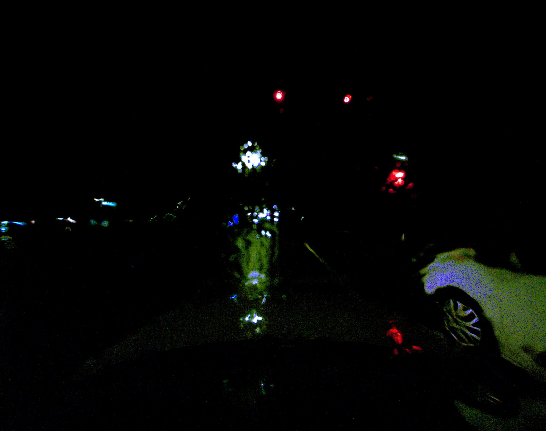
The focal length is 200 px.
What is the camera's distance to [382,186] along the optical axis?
61.5 feet

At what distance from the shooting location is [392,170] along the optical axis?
9523 mm

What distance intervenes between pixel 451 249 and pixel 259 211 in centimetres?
2655

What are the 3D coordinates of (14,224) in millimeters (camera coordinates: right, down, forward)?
(-41727, 1572, 32512)

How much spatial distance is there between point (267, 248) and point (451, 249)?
24.1ft

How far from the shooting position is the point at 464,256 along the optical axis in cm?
226

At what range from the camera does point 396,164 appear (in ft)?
30.2

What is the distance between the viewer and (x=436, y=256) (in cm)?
247

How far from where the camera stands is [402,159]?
8654mm

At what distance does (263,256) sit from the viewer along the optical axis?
7580 mm

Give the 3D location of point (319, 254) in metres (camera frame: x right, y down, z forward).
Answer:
(1.61, 1.51, 7.78)

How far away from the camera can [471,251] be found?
2.18m

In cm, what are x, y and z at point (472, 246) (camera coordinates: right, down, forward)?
(213, 35, 222)

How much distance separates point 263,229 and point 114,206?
1644cm

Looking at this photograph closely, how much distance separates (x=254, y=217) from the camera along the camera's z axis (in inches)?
1121
